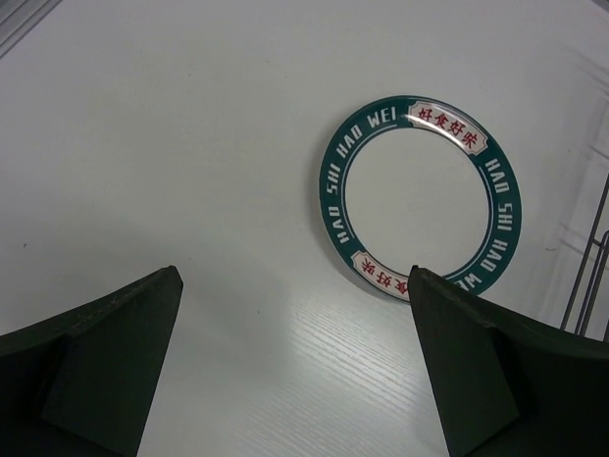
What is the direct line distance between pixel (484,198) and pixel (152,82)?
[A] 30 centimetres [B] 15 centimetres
[A]
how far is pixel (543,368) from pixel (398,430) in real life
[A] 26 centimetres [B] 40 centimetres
[A]
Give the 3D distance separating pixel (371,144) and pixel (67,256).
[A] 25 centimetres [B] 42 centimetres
[A]
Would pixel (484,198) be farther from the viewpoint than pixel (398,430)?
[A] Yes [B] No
[A]
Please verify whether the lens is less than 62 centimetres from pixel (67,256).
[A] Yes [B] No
[A]
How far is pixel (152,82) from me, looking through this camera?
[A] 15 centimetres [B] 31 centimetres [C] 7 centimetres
[B]
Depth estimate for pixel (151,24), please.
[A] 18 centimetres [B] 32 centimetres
[B]
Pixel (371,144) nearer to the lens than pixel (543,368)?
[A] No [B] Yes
[A]
